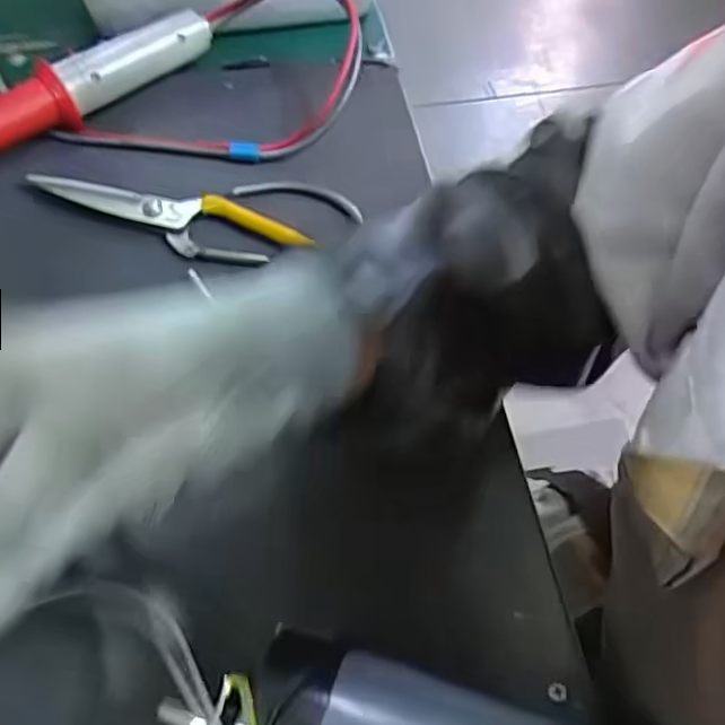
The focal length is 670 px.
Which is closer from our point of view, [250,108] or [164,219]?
[164,219]

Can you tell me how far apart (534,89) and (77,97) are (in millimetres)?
1408

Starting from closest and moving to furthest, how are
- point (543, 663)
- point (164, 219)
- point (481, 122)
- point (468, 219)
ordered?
point (468, 219) < point (543, 663) < point (164, 219) < point (481, 122)

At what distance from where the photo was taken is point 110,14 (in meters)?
0.48

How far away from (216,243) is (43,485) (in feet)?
0.82

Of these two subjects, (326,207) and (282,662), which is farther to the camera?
(326,207)

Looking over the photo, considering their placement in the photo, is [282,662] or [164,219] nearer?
[282,662]

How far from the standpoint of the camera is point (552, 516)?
14.55 inches

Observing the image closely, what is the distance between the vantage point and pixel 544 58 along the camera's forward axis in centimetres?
175.1

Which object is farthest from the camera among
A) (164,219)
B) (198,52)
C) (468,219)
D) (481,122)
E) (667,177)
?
(481,122)

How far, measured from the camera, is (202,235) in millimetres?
396

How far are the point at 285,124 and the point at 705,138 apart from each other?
33.1 centimetres

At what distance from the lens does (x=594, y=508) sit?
0.36 meters

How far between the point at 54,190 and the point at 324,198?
16.2cm

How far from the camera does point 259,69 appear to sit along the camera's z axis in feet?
1.57

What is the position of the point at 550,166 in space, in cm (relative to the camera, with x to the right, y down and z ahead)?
(7.6, -8.0, 27.4)

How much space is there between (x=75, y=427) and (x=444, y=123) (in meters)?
1.52

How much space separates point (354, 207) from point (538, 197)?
16.6 cm

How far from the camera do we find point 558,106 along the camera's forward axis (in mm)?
1664

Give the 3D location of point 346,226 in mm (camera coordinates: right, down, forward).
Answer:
(-10, -82, 406)

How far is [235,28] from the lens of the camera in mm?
504

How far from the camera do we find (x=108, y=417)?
0.551 ft

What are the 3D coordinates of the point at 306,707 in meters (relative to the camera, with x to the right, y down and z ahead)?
(-0.018, 0.114, 0.223)
